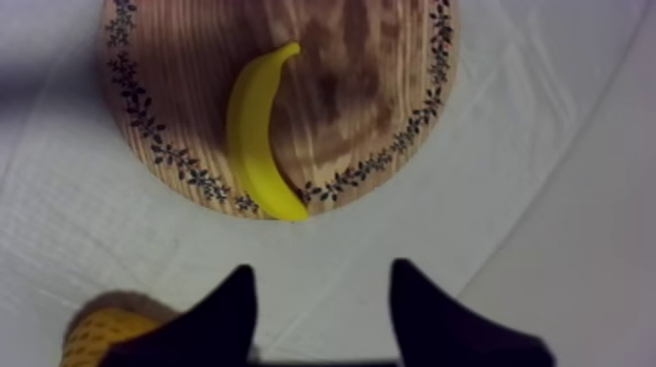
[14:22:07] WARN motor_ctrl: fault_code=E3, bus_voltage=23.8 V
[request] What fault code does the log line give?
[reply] The log line gives the fault code E3.
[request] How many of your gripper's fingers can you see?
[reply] I can see two of my gripper's fingers.
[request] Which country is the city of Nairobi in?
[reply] Nairobi is in Kenya.
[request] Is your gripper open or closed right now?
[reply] It's open.
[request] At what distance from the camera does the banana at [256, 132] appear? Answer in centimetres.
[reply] 26.3
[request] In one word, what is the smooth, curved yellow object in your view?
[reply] Banana
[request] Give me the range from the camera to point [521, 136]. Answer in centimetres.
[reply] 41.1
